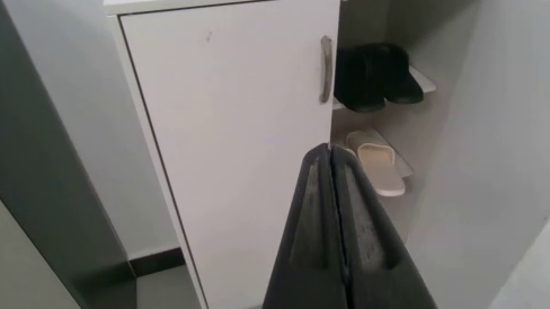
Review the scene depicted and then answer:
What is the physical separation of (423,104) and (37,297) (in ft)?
2.334

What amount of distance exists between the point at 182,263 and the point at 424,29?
0.812 m

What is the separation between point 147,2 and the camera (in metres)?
0.368

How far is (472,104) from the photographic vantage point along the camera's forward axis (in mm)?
564

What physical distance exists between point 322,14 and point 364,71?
0.750 feet

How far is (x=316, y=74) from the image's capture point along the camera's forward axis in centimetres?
47.2

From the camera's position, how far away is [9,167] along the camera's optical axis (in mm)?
475

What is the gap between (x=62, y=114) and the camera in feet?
2.276

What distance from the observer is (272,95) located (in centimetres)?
47.2

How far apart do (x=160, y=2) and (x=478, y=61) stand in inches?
17.36

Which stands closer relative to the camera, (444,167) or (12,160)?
(12,160)

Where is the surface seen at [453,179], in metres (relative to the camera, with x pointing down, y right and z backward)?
(0.045, 0.319, -0.642)

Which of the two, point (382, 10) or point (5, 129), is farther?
point (382, 10)

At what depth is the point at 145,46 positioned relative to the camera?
0.392m

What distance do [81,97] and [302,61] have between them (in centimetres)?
43.9

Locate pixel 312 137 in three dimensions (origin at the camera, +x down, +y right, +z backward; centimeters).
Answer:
(-2.5, 5.5, -53.5)

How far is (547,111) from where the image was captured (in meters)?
0.455

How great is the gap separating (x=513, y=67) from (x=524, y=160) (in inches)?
5.16

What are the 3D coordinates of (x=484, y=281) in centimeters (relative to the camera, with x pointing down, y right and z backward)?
(22.7, 37.5, -63.0)

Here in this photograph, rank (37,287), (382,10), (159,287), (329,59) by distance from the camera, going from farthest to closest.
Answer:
(159,287), (382,10), (37,287), (329,59)

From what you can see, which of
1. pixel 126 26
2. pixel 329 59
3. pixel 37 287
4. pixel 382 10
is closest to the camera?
pixel 126 26

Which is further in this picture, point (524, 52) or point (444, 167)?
point (444, 167)

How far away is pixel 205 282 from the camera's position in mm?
671
